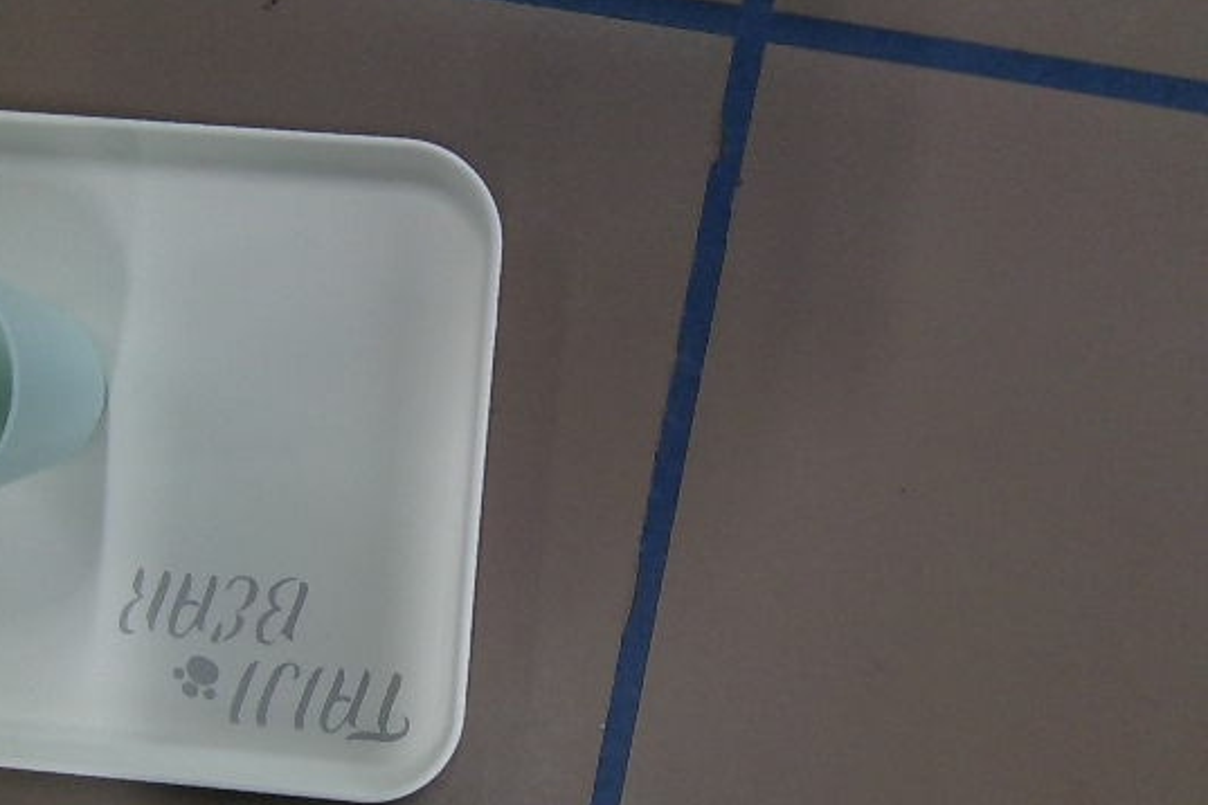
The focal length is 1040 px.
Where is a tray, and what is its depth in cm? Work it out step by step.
Position in the image: (226, 599)
Opposite edges: (94, 774), (138, 123)
Apparent size = √((138 − 94)² + (774 − 123)²) = 652 px
Real size ≈ 22.5 cm
Distance from the camera = focal length × real size ÷ apparent size = 1040 × 22.5 ÷ 652 = 35.9 cm
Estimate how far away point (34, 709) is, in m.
0.370
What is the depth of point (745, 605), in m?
0.359
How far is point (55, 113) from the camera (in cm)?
35.1
